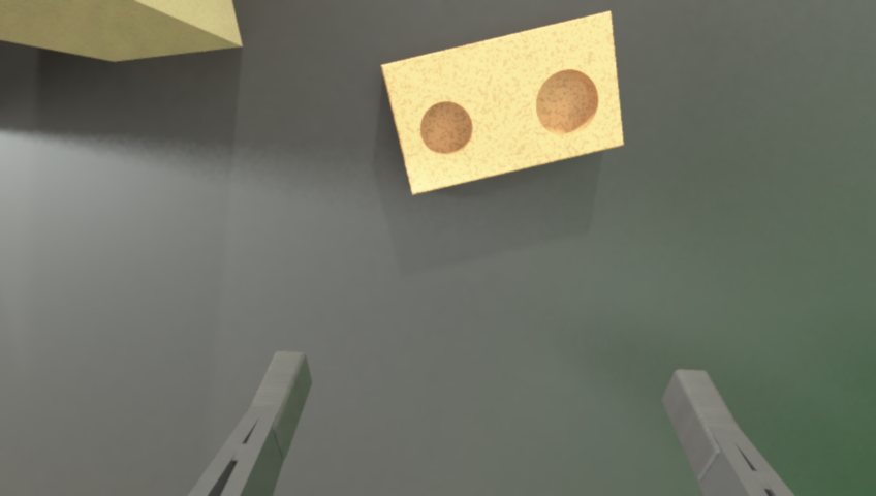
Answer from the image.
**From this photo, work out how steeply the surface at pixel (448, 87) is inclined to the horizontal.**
0 deg

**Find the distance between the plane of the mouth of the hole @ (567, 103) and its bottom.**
1 centimetre

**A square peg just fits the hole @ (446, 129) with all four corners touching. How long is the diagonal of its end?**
2 centimetres

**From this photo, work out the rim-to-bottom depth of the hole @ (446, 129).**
1 centimetre

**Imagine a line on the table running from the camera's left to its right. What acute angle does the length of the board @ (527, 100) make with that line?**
13 deg

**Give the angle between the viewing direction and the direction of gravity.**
17 deg

